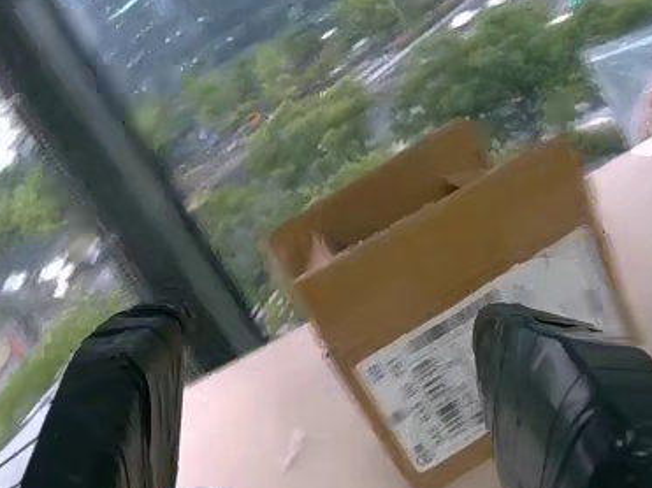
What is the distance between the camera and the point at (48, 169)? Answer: 90.3cm
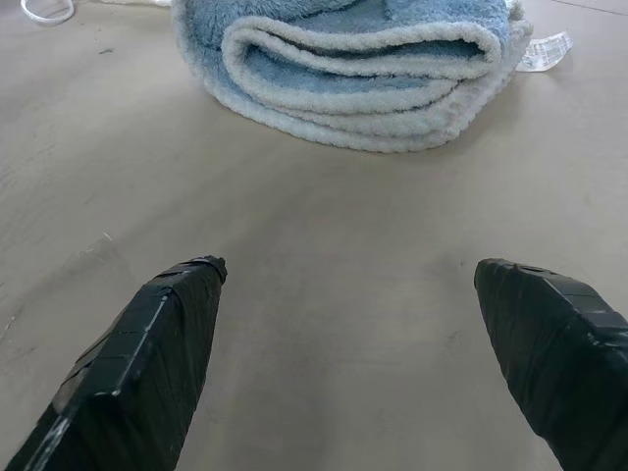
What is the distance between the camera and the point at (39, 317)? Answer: 11.9cm
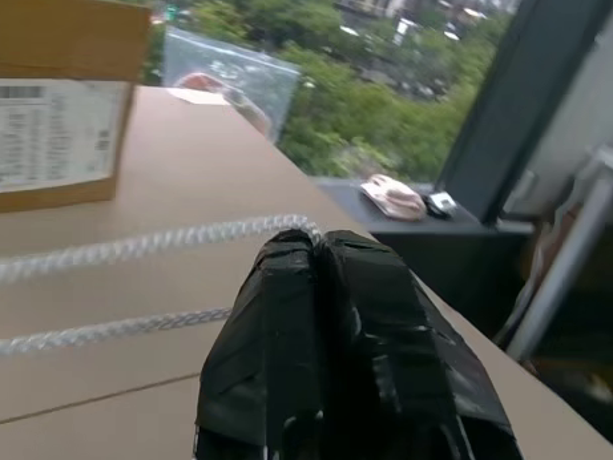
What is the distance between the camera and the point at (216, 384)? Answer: 6.3cm
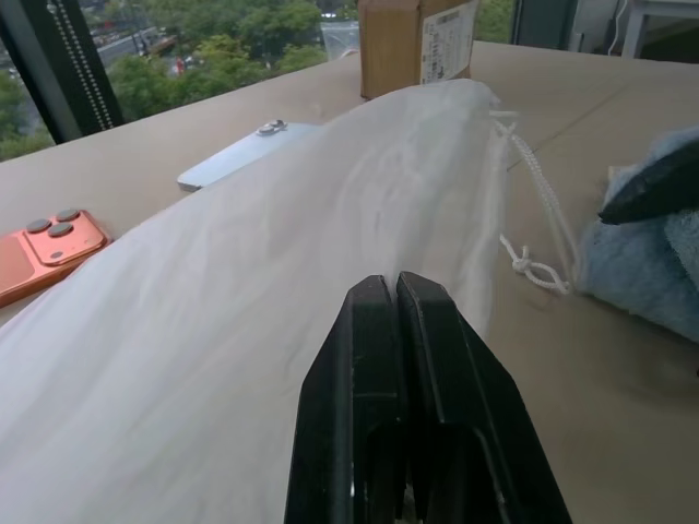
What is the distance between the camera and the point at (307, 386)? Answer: 6.9cm
